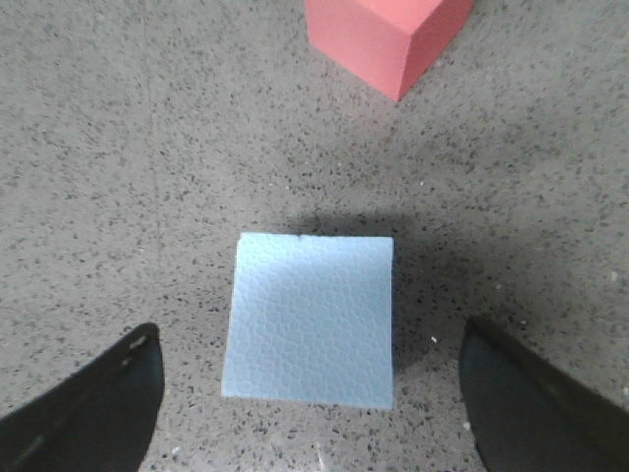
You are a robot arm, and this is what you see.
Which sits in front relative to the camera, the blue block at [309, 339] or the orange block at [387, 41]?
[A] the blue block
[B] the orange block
A
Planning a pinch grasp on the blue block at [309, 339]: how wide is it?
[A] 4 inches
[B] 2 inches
B
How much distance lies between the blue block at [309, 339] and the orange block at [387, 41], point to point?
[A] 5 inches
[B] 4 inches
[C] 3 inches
A
